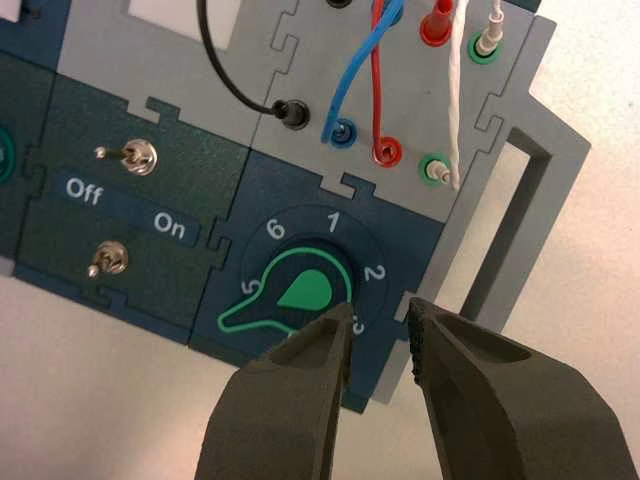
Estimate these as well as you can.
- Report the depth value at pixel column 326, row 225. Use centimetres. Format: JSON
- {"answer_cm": 20.6}
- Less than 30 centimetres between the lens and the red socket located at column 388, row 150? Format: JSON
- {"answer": true}
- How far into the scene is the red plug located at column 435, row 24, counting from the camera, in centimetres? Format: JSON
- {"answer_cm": 17.4}
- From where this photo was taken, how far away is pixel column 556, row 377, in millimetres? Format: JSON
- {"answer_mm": 76}
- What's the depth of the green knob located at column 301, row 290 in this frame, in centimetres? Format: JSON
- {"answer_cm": 19.2}
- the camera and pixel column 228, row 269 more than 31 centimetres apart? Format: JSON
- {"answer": false}
